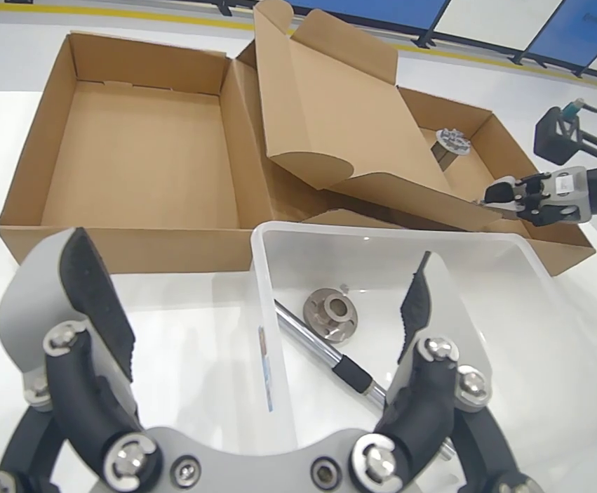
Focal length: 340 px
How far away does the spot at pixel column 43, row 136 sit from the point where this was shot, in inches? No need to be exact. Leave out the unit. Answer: 12
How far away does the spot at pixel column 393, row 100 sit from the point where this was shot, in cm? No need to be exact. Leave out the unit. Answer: 55
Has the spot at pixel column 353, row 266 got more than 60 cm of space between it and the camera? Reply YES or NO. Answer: NO.
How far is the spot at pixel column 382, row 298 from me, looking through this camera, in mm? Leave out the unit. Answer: 417
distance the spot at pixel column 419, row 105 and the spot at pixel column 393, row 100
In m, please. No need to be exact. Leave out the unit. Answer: 0.10
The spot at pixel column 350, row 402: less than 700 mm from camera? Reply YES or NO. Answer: YES.
